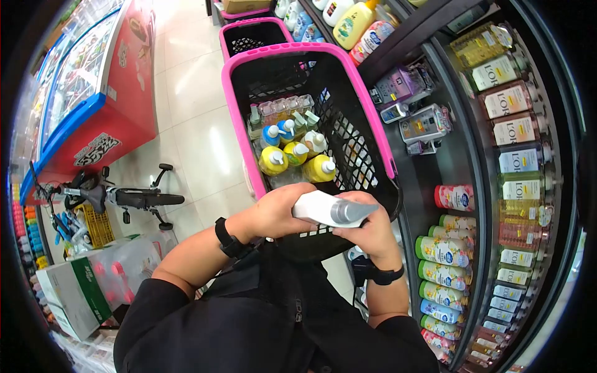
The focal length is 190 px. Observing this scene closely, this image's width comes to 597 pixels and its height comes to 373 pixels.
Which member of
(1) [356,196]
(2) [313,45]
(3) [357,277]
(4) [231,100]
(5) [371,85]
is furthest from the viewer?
(5) [371,85]

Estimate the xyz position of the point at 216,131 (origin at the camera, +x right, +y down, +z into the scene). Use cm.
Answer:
(-77.5, -47.9, 162.3)

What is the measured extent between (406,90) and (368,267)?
1.549 ft

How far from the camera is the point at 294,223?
1.034 feet

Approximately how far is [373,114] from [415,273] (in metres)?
0.639

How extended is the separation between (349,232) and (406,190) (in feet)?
1.345

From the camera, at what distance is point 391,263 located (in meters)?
0.303

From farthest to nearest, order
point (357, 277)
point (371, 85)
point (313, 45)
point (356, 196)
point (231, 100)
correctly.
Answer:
point (371, 85), point (313, 45), point (231, 100), point (357, 277), point (356, 196)

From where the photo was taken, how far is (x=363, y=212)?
0.846 ft

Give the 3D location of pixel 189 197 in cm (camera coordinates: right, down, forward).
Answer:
(-73.8, 9.3, 113.9)

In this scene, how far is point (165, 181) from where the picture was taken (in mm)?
1095

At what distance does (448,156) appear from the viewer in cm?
60.5

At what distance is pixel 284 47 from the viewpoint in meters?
0.426

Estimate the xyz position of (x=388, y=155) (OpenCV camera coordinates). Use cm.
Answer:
(24.6, -7.8, 48.5)

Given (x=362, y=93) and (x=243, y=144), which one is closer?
(x=243, y=144)

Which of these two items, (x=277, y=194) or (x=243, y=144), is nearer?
(x=277, y=194)

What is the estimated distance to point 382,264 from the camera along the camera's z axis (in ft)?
1.016

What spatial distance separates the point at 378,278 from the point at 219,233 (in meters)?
0.309

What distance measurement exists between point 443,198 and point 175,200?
4.478 ft

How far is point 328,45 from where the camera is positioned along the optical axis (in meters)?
0.455

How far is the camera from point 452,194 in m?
0.546

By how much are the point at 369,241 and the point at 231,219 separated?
0.784 ft

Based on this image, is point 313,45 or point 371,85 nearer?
point 313,45
